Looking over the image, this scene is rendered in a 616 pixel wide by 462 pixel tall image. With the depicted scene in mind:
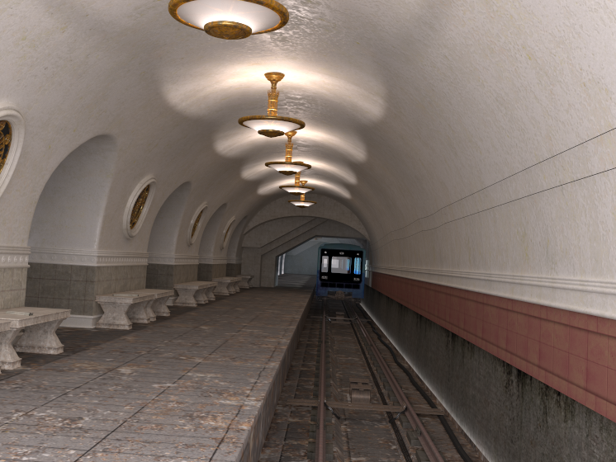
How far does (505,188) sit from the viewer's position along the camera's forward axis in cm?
758

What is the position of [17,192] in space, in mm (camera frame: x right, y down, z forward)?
(-3321, -438, 8252)

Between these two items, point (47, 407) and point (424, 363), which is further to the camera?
point (424, 363)

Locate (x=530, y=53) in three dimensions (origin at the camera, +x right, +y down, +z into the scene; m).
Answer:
(1.63, -1.31, 5.39)

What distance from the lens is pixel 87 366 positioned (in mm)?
7718

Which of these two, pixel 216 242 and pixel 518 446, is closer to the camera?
pixel 518 446

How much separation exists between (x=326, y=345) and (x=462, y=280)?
9459mm

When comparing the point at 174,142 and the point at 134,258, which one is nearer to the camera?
the point at 174,142

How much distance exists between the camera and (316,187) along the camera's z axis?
89.6 ft

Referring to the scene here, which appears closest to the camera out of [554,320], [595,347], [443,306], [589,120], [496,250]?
[589,120]

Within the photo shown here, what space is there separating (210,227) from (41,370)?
16192mm

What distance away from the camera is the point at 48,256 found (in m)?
11.5

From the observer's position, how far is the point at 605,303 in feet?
17.0

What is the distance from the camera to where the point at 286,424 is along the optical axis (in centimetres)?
1021

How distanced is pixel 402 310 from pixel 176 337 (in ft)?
31.0

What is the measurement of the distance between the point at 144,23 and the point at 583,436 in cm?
583

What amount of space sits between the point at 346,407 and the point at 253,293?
14.9 metres

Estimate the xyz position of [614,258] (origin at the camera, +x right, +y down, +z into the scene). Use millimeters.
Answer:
(2066, 184, 5027)

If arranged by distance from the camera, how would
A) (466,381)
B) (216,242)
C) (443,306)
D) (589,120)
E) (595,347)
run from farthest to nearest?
(216,242)
(443,306)
(466,381)
(595,347)
(589,120)

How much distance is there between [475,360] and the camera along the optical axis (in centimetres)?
996

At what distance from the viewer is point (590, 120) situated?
4980 millimetres

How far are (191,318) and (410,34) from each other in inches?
336

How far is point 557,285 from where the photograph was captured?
20.3 feet
